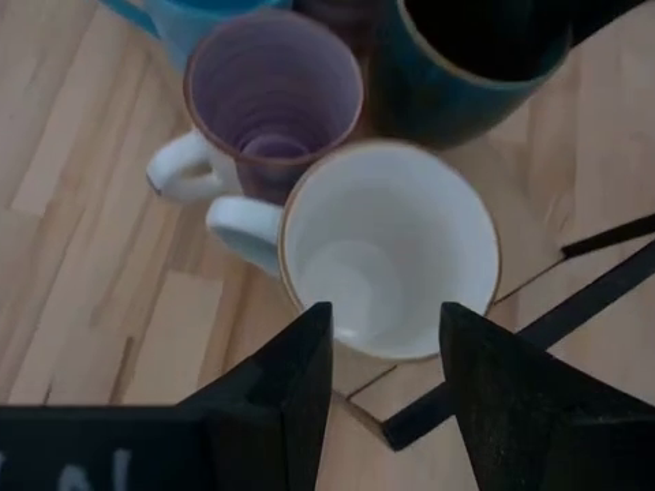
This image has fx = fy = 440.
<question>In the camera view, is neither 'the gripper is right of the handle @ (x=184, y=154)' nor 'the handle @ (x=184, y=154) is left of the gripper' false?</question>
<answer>yes</answer>
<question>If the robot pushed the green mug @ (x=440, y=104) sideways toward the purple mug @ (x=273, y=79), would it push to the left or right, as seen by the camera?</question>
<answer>left</answer>
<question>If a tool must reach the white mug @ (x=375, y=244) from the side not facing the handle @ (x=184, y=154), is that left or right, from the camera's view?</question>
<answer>right</answer>
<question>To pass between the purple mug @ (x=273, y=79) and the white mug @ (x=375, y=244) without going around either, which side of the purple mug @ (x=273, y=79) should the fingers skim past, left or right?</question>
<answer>right</answer>
